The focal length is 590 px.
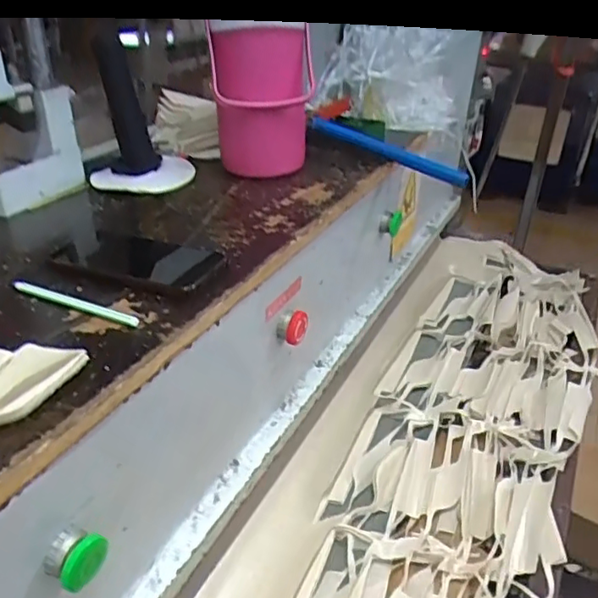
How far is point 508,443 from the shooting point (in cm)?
78.0

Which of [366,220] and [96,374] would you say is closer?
[96,374]

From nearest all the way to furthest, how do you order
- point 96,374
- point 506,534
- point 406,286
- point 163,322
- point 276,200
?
point 96,374 < point 163,322 < point 506,534 < point 276,200 < point 406,286

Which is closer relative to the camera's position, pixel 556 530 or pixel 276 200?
pixel 556 530

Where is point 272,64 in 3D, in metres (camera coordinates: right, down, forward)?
(-0.041, -0.362, 0.906)

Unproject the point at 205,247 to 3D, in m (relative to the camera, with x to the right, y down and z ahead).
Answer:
(-0.099, -0.054, 0.618)

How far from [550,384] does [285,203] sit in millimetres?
483

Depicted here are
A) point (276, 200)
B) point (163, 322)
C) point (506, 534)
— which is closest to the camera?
point (163, 322)

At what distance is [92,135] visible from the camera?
0.848 m

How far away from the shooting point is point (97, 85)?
2.580ft

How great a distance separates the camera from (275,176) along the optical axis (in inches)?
33.54

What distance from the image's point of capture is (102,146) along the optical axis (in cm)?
85.2

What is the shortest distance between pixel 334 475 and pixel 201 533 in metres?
0.231

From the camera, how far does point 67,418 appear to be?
0.385 metres

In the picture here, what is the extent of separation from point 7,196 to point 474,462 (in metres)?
0.677

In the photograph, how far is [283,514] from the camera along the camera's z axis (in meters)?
0.667

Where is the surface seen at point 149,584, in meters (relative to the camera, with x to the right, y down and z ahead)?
(-0.132, 0.253, 0.519)

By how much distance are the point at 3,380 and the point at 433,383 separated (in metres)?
0.642

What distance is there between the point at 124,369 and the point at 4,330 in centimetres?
13.6

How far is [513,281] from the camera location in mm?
1141

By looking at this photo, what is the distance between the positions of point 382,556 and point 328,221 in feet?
1.250

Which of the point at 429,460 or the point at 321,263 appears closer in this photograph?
the point at 429,460

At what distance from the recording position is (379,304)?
0.963 meters
